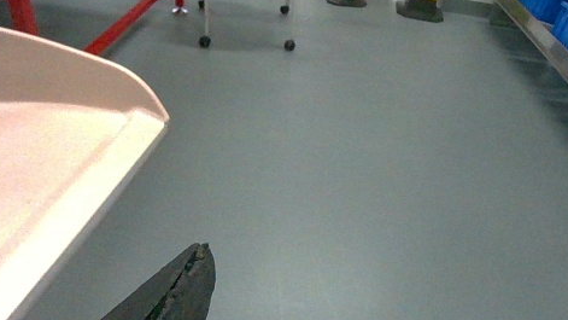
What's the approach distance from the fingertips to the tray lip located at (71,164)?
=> 0.139 m along the approach axis.
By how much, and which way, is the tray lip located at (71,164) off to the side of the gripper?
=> 0.165 m to the left, approximately.
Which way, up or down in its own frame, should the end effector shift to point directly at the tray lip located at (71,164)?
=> The gripper should go down.
